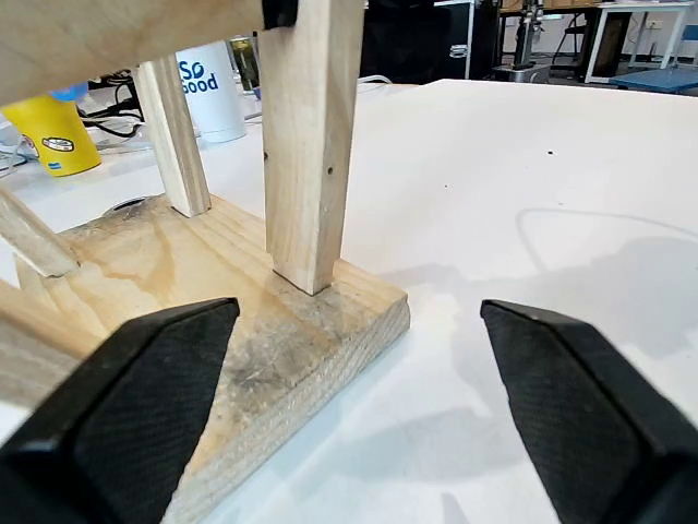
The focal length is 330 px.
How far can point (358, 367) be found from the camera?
0.146 meters

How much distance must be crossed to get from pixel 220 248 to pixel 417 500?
0.168 meters

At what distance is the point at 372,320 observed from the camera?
0.143m

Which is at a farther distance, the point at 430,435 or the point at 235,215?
the point at 235,215

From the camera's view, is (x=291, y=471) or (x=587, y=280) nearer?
(x=291, y=471)

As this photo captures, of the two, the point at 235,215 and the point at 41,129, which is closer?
the point at 235,215

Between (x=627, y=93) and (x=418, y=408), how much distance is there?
600 mm

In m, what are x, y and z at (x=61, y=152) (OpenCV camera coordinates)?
(-0.393, -0.178, 0.439)

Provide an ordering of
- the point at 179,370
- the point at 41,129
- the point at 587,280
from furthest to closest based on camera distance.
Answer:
the point at 41,129
the point at 587,280
the point at 179,370

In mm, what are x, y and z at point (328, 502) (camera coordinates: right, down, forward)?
(-9, 73, 111)

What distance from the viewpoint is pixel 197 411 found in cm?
7.7

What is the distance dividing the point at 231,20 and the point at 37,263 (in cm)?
16.7

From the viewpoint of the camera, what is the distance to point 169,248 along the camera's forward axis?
0.681 ft

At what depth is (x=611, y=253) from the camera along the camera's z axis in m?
0.201

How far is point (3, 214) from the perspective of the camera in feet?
0.501

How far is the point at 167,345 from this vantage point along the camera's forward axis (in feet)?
0.218

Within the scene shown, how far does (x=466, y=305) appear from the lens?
0.176 m

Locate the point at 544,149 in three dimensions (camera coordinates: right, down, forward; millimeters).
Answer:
(194, -140, 340)

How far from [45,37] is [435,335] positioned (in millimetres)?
161

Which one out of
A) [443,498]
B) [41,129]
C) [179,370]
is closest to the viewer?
[179,370]

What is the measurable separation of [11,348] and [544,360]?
4.76 inches

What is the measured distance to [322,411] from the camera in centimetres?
13.7

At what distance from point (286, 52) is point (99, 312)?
0.137 metres
